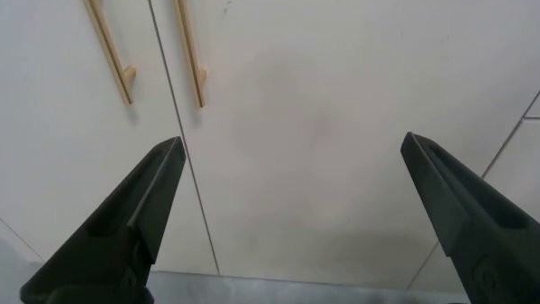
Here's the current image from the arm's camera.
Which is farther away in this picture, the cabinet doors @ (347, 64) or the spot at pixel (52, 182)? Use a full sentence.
From the camera's viewpoint, the farther of the cabinet doors @ (347, 64) and the spot at pixel (52, 182) is the spot at pixel (52, 182).
